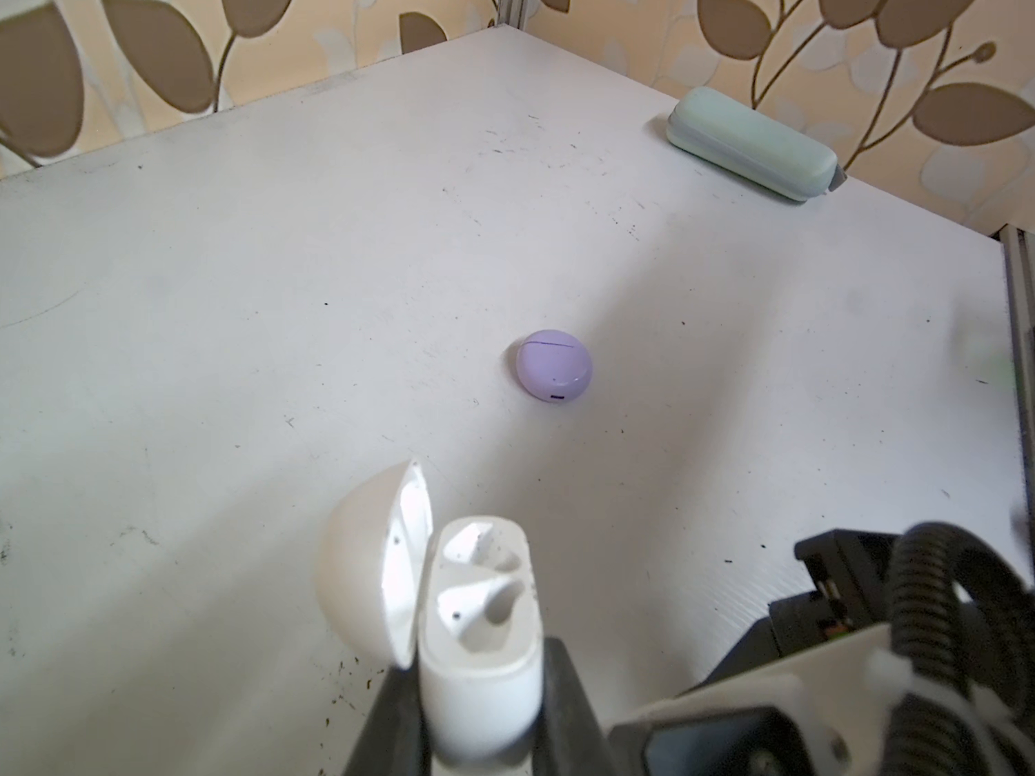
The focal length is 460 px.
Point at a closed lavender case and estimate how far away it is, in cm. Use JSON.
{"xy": [553, 365], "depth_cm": 28.8}
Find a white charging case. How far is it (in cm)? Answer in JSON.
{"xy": [484, 705], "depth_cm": 6.8}
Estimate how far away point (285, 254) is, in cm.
34.1
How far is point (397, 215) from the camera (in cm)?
39.0
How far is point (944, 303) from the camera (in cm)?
43.3
